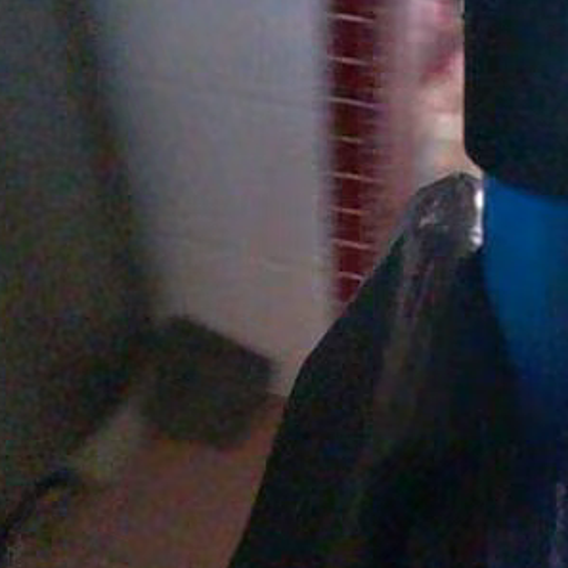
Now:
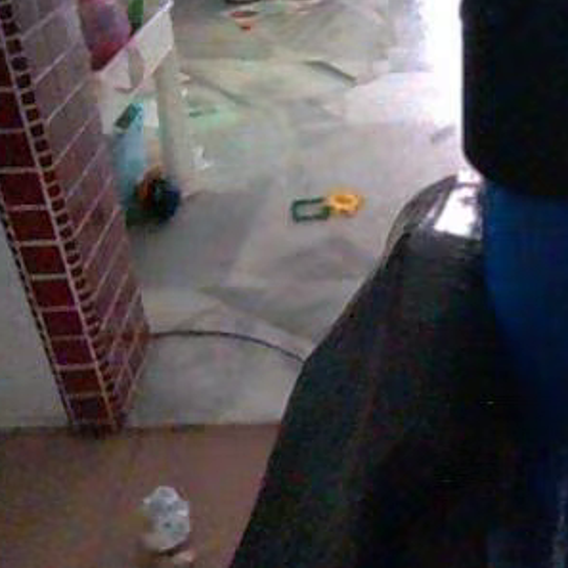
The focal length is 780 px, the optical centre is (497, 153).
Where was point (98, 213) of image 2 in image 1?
hidden
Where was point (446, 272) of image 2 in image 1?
on the gripper
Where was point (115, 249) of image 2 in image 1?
hidden
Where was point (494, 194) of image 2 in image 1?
on the gripper
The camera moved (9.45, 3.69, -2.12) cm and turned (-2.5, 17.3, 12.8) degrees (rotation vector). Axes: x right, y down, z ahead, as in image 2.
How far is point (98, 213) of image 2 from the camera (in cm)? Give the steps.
Match in image 1: hidden, so can't triangulate
Depth by eye ≈ 96.0 cm
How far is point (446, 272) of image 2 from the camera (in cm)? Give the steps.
Match in image 1: it moves with the camera, so can't triangulate
Depth by eye ≈ 6.8 cm
